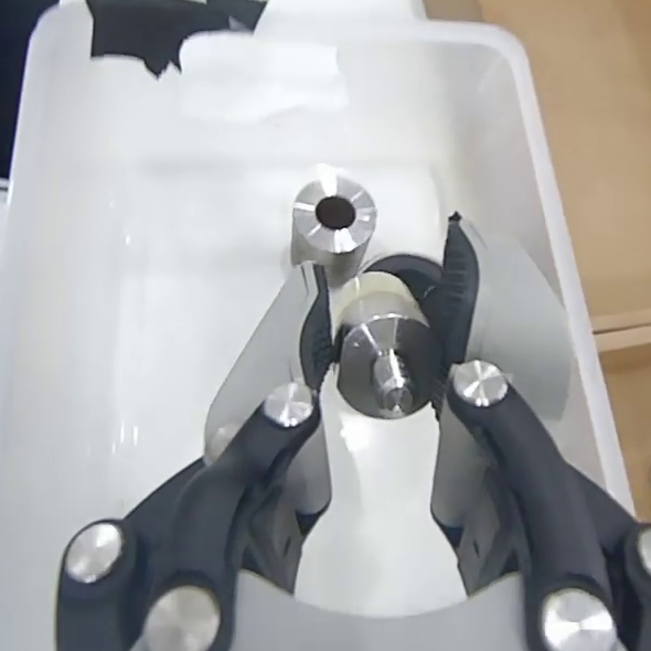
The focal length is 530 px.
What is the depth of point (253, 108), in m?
0.258
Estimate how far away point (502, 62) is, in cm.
23.7
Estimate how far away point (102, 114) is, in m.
0.248
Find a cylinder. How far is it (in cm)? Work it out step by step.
Location: (335, 215)
Endpoints: (291, 213), (368, 241)
Size in pixels = sqrt((368 - 291)**2 + (241 - 213)**2) = 82 px
True size ~ 3.6 cm
Depth = focal length * true size / size in pixels = 530 * 3.6 / 82 = 23.3 cm
